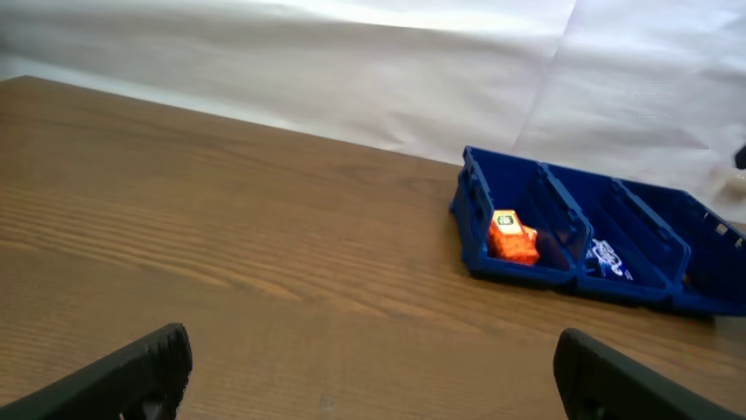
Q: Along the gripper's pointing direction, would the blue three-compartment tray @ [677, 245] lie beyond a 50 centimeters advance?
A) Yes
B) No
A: B)
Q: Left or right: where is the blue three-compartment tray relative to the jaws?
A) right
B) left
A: A)
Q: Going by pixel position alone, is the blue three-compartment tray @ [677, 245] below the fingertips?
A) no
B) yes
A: A)
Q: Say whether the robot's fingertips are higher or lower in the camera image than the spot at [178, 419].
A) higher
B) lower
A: A)
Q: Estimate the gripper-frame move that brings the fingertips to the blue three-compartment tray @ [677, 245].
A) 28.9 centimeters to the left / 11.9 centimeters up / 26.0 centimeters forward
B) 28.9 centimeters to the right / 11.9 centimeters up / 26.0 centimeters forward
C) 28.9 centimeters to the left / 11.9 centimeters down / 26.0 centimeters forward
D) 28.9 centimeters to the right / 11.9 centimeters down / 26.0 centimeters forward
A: D)
